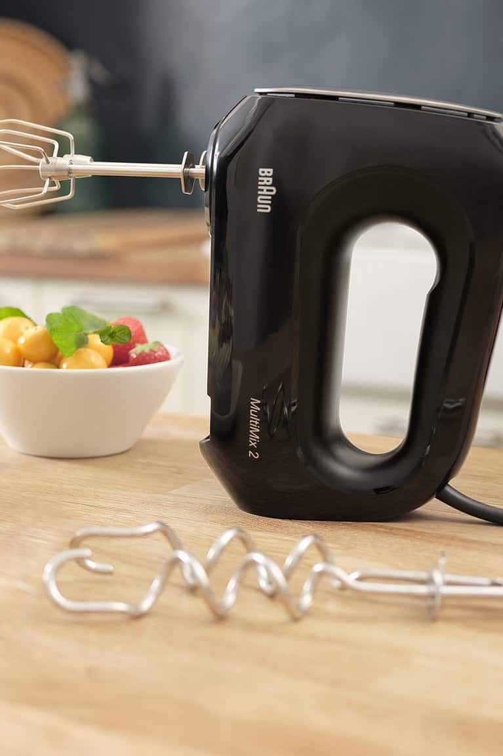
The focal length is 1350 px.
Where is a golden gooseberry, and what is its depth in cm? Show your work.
Position in the image: (84, 360)
Edges: (61, 363), (103, 358)
Apparent size = √((103 - 61)² + (363 - 358)²) = 42 px
Actual size ≈ 2.0 cm
Distance from the camera = focal length × actual size / apparent size = 1350 × 2.0 / 42 = 64.3 cm
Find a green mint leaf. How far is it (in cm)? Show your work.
Position in the image: (83, 320)
Edges: (61, 311), (104, 327)
Apparent size = √((104 - 61)² + (327 - 311)²) = 46 px
Actual size ≈ 2.2 cm
Distance from the camera = focal length × actual size / apparent size = 1350 × 2.2 / 46 = 64.6 cm
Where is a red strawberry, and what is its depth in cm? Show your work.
Position in the image: (131, 344)
Edges: (117, 364), (136, 318)
Apparent size = √((136 - 117)² + (364 - 318)²) = 50 px
Actual size ≈ 2.5 cm
Distance from the camera = focal length × actual size / apparent size = 1350 × 2.5 / 50 = 67.5 cm
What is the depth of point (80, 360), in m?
0.641
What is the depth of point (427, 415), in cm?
56.4
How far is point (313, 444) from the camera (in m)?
0.572
